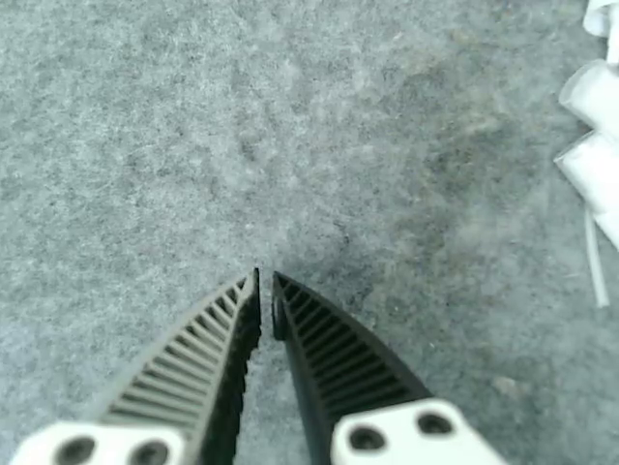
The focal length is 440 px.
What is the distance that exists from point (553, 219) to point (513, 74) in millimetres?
62

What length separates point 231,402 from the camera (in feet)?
0.325

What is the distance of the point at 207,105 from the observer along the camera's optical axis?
0.568 feet

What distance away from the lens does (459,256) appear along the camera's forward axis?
0.157m

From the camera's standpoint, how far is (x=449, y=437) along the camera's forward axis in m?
0.074

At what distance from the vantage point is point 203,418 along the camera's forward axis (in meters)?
0.083

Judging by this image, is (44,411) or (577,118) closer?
(44,411)

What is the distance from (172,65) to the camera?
0.586 feet

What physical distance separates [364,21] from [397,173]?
0.229 feet

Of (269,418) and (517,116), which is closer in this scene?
(269,418)

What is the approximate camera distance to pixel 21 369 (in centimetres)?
14.6

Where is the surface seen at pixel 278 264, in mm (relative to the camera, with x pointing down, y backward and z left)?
(11, -156, 11)

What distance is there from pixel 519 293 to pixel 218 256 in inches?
4.23

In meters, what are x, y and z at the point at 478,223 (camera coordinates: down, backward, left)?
(-0.004, -0.160, -0.062)

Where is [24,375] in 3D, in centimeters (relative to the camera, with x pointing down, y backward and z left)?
(4.7, -14.6, 9.5)

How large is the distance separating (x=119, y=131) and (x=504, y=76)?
0.155 meters

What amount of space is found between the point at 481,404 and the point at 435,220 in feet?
0.210

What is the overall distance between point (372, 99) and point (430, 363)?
0.102 m

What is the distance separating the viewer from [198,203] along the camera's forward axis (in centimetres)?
16.2

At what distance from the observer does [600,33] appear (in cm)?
18.5
